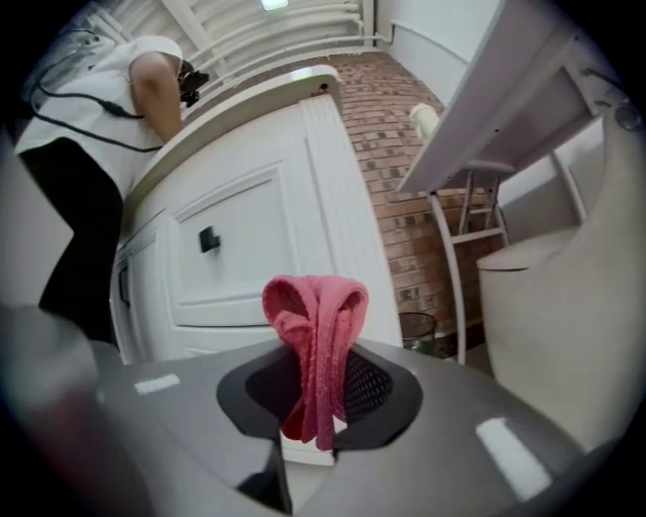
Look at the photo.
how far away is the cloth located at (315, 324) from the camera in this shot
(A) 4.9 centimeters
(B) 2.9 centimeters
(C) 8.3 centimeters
C
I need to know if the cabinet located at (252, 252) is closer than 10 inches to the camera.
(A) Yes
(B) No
A
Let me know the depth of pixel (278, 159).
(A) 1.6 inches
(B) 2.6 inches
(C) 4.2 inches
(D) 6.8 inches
D
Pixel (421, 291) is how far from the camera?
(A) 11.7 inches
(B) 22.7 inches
B
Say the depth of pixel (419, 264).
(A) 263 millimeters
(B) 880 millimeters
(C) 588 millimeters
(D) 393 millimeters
C
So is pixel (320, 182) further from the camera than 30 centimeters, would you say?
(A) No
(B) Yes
A
